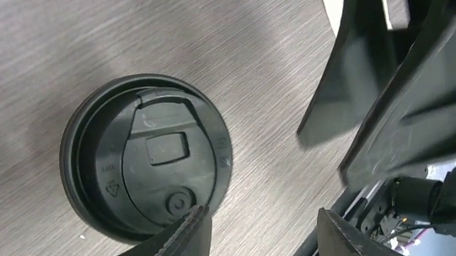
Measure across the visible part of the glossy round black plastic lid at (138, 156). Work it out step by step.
True size ≈ 8.1 cm
Endpoints: (64, 186), (223, 122)
Size in pixels = √((223 − 64)² + (186 − 122)²) = 171 px
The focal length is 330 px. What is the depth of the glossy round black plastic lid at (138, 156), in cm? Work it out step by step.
Depth = focal length × true size ÷ size in pixels = 330 × 8.1 ÷ 171 = 15.6 cm
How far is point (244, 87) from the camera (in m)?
0.31
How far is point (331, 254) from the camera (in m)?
0.12
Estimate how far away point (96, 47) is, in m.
0.23
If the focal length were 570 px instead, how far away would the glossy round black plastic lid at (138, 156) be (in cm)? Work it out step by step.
Depth = focal length × true size ÷ size in pixels = 570 × 8.1 ÷ 171 = 27.0 cm
